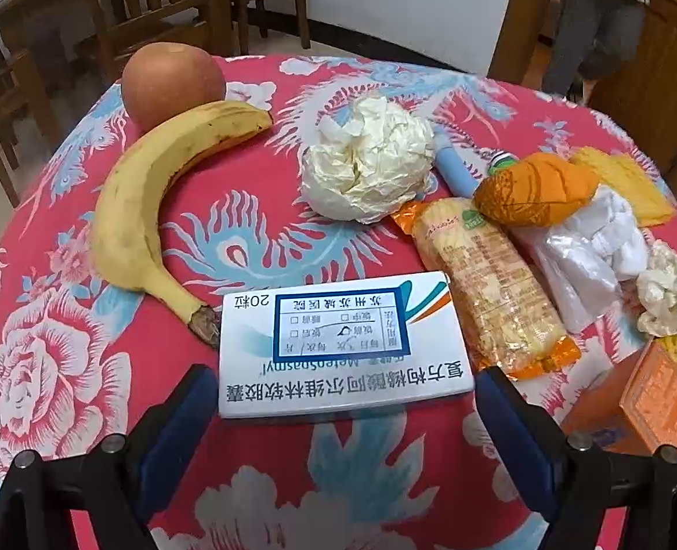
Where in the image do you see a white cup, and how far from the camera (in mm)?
I can't see the white cup here.
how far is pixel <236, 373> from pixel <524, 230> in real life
146 mm.
